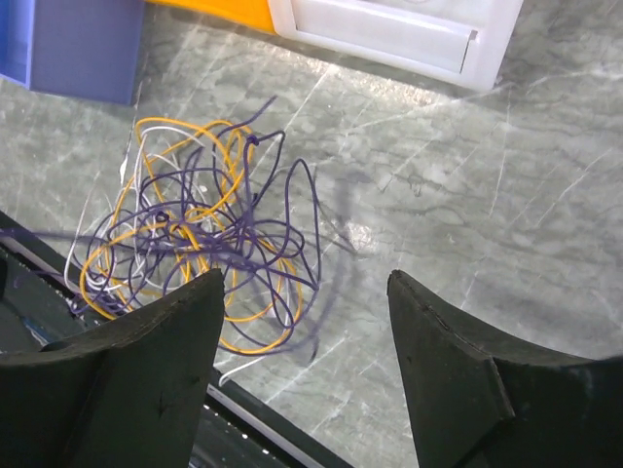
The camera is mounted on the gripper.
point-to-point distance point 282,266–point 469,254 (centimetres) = 12.4
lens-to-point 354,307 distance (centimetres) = 25.1
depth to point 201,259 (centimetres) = 29.9
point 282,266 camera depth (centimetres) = 27.0
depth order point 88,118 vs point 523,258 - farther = point 88,118
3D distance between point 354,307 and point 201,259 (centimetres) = 12.8
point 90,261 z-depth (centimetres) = 35.4
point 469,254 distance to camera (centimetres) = 21.6
